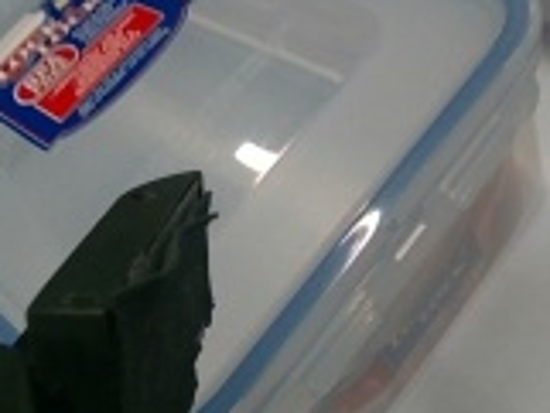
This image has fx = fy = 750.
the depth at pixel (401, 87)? 14.7 centimetres
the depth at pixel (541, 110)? 21.1 centimetres
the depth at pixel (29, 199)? 17.0 centimetres
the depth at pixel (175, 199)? 9.2 centimetres
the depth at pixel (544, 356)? 17.4 centimetres
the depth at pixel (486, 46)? 14.4 centimetres
